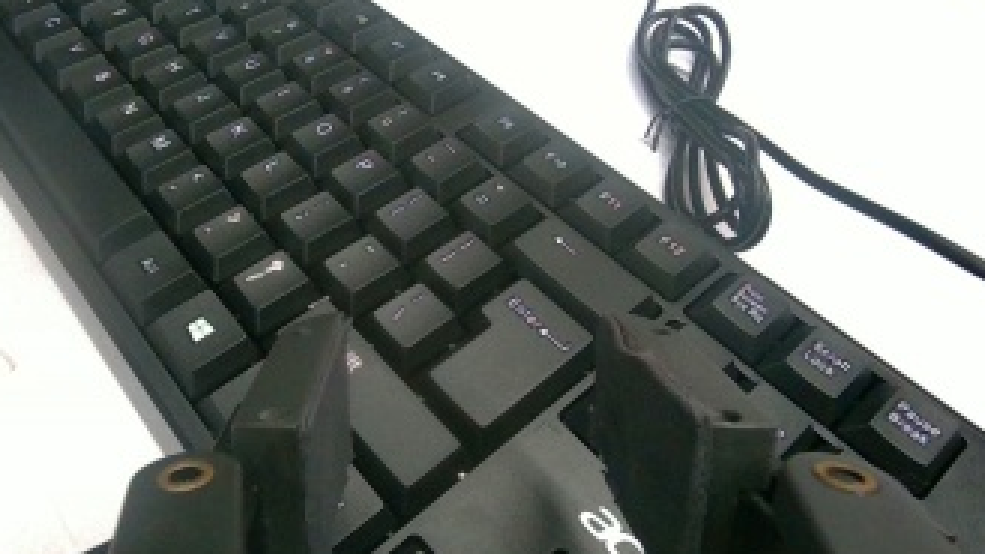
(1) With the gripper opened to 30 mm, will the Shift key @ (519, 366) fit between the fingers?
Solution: yes
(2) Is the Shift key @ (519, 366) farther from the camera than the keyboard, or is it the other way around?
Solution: the keyboard
